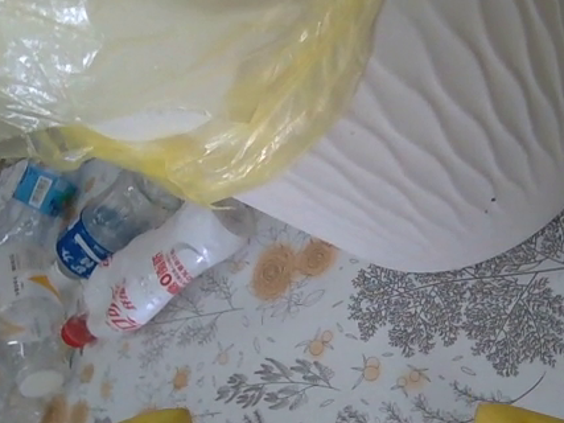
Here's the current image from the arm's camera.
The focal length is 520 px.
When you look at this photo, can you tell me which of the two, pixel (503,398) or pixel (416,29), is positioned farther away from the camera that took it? pixel (503,398)
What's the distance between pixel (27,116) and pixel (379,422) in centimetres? 25.9 centimeters
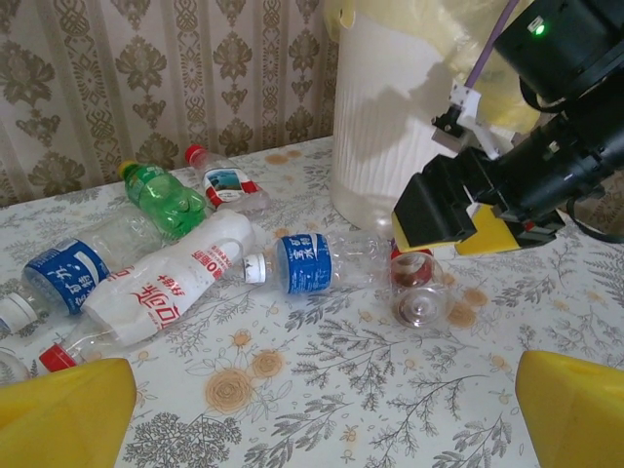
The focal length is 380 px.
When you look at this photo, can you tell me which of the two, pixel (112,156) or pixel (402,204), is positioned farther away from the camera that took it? pixel (112,156)
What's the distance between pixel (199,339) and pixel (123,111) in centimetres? 36.6 centimeters
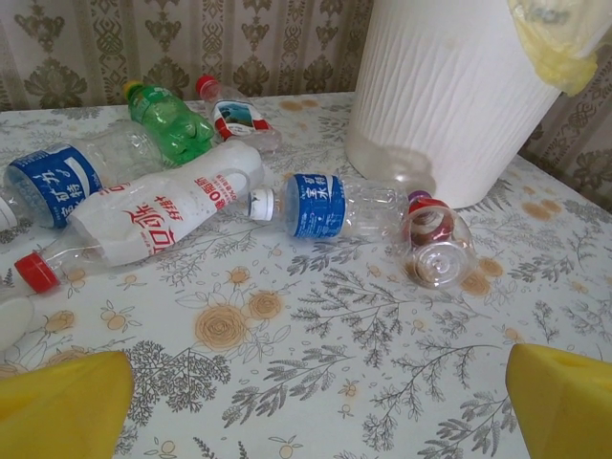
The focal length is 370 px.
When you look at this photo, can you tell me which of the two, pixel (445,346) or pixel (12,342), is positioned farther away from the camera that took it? pixel (445,346)
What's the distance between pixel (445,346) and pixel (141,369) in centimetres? 24.5 centimeters
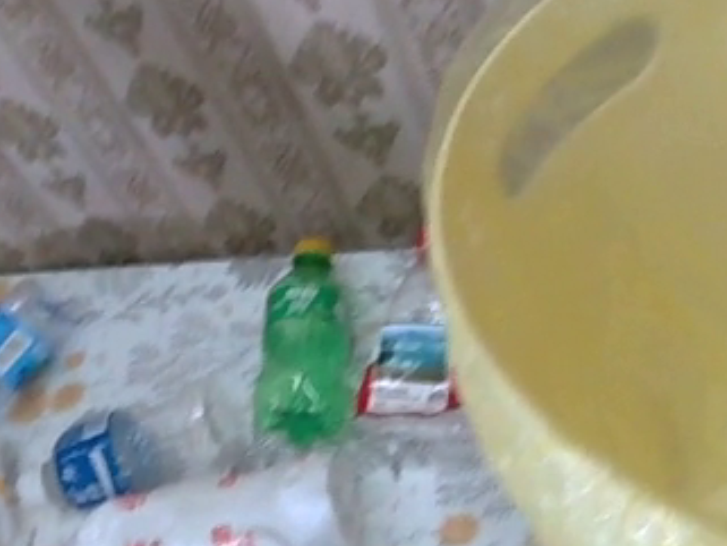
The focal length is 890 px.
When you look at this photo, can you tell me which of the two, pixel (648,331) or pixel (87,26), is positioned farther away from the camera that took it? pixel (87,26)
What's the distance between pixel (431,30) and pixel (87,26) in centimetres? 24.3 centimeters
